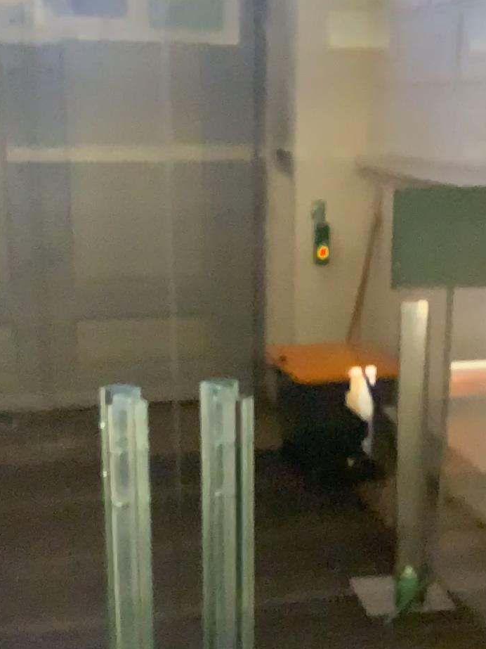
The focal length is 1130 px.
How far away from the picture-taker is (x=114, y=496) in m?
2.60

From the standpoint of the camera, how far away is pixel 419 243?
4672 mm

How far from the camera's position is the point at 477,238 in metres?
4.59

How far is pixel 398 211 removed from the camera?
4746 mm
